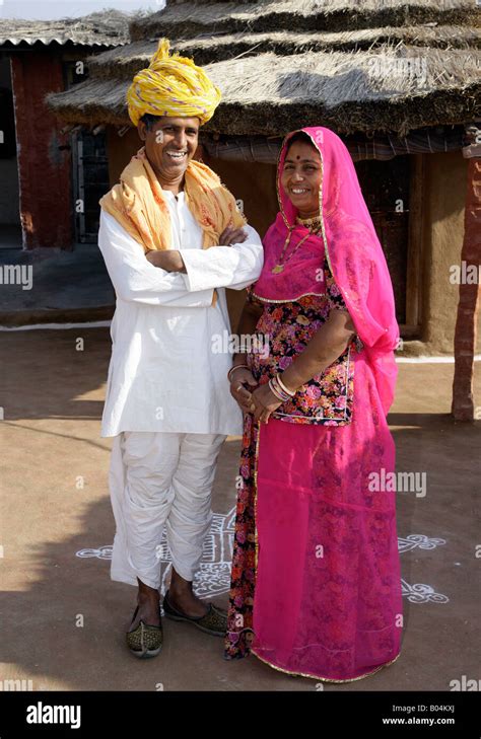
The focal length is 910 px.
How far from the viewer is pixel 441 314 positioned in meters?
8.17

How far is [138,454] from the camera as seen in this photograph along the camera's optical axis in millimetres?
3314

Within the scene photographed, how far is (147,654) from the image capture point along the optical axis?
3408 mm

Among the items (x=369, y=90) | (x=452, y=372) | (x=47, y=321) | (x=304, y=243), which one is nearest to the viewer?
(x=304, y=243)

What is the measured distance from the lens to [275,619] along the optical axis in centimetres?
328

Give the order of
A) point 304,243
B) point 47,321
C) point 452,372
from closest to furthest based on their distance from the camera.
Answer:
point 304,243 → point 452,372 → point 47,321

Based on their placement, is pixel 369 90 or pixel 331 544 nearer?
pixel 331 544

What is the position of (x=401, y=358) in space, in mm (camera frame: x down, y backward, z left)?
(-101, -8258, -1457)

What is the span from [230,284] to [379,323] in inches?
21.3

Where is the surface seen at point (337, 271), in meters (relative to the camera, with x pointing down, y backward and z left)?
(-0.32, -2.99, -0.32)

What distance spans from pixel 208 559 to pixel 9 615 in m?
1.00

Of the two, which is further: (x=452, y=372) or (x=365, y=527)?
(x=452, y=372)

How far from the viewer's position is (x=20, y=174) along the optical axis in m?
12.4

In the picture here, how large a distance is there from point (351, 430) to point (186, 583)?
100 cm

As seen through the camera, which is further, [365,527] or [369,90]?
[369,90]

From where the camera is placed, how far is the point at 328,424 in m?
3.13

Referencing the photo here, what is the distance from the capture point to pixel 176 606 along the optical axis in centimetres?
368

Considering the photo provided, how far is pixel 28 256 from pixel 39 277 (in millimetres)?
876

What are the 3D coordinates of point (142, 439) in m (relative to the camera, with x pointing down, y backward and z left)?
(0.25, -3.31, 0.36)

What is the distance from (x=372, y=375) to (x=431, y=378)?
15.4ft

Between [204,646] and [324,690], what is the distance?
0.54 meters

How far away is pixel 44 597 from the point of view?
12.9 ft

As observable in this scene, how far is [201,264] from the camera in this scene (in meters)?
3.14
